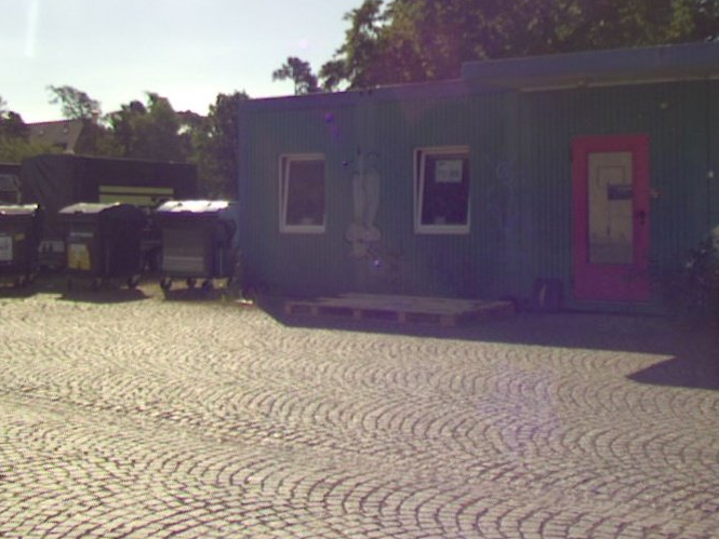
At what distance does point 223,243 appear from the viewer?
17.6 meters

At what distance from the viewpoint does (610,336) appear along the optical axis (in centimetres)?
1238

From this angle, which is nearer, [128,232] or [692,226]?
[692,226]

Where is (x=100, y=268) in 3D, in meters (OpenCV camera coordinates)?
(-4.27, -0.02, 17.80)

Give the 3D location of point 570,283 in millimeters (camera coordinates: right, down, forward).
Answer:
(2648, 155, 13615)

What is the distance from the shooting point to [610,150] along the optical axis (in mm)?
13241

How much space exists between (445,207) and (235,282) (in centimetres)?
375

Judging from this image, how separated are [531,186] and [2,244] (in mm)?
9820

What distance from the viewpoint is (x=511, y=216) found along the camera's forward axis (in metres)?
14.1

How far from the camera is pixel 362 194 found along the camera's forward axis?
15.4 m

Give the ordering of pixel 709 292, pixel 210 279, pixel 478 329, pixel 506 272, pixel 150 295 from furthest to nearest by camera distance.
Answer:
pixel 150 295 > pixel 210 279 > pixel 506 272 > pixel 478 329 > pixel 709 292

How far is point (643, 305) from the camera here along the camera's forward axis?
43.0 ft

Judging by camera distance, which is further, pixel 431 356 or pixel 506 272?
pixel 506 272

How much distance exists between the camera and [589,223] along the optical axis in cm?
1345

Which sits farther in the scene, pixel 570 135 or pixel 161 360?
pixel 570 135

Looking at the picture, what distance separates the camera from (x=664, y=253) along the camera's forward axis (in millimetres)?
12935

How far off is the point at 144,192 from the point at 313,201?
19.6 feet

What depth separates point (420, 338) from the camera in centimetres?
1220

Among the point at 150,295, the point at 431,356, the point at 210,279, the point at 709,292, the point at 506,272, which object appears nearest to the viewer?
the point at 431,356

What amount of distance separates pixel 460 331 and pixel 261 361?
2633mm

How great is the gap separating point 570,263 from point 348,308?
10.6ft

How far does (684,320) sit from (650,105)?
251cm

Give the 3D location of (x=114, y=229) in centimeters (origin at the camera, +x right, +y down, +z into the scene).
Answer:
(-409, -66, 1792)
